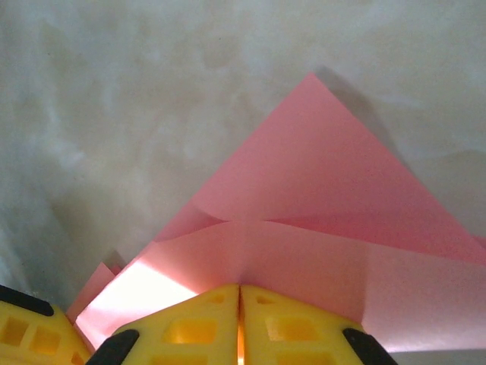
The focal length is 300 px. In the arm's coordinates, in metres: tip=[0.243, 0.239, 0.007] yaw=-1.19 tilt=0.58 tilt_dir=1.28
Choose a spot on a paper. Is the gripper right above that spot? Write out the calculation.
Paper: at (313, 216)
Spot straight below the gripper: (245, 298)
Offset right in the picture ≈ 0.021 m
Offset up in the picture ≈ 0.029 m
Picture right, in the arm's axes = (cos(yaw), sin(yaw)) = (cos(-1.19), sin(-1.19)) = (0.372, -0.928)
Picture up, in the arm's axes = (-sin(yaw), cos(yaw)) = (0.928, 0.372)
Move = offset right · picture right + offset up · picture up = 0.021 · (0.372, -0.928) + 0.029 · (0.928, 0.372) = (0.035, -0.009) m
Target = tip + move = (0.243, 0.239) + (0.035, -0.009) = (0.278, 0.230) m
Distance to move = √(0.035² + (-0.009)²) = 0.036 m
Lined up (within 0.02 m)? 0.036 ≥ 0.02, so no
